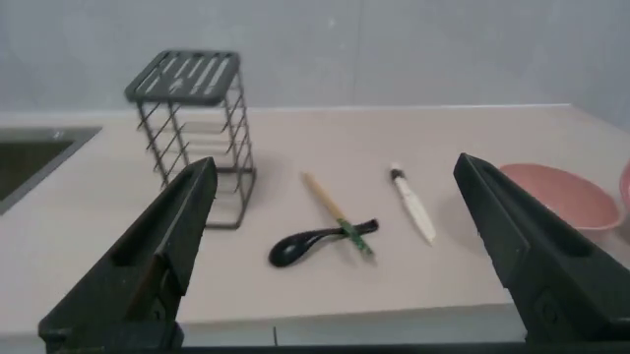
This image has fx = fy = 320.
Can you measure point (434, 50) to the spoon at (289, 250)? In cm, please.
approx. 65.1 centimetres
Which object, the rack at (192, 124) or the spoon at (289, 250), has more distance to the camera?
the rack
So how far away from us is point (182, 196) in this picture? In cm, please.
approx. 10.1 centimetres
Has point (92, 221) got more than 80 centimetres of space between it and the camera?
nope
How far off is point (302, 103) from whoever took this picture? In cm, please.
approx. 84.3 centimetres
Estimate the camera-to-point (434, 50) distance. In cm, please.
approx. 79.1 centimetres
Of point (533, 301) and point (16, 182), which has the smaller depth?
point (533, 301)
